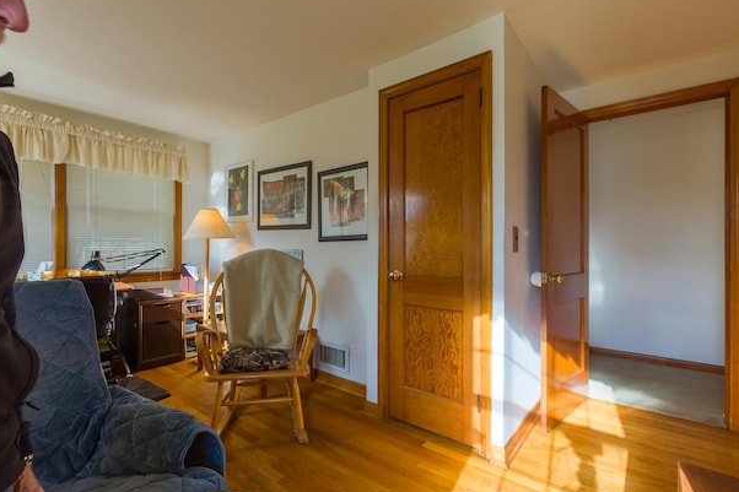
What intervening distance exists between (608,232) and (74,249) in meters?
5.10

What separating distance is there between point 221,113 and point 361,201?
1.62 meters

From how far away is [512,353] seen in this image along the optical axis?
1.93 m

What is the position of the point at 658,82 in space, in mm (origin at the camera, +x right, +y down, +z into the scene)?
(1892, -1067, 2339)

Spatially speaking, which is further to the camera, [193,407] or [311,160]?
[311,160]

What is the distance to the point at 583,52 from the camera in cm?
217

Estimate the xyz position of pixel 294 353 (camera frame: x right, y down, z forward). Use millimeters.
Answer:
(-496, 714, 2410)

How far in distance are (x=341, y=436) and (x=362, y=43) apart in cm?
229

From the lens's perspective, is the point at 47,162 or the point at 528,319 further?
the point at 47,162

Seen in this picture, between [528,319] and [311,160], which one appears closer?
[528,319]

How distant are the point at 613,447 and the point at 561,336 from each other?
625 mm

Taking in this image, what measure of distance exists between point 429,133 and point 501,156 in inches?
18.8

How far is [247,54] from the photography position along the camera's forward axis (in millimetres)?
2294

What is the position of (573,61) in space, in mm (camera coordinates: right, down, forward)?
(1298, -1166, 2282)

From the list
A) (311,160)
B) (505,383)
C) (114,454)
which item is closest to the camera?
(114,454)

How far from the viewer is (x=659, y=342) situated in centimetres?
336

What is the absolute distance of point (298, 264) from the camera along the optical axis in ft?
8.20

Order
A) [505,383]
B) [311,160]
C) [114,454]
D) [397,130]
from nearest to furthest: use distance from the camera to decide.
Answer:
[114,454] → [505,383] → [397,130] → [311,160]

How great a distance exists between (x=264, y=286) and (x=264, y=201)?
4.31 ft

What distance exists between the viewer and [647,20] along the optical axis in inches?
73.6

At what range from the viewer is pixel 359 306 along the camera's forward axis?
2781 mm

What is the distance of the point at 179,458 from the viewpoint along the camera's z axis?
1.03m

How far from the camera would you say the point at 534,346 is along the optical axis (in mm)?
2192
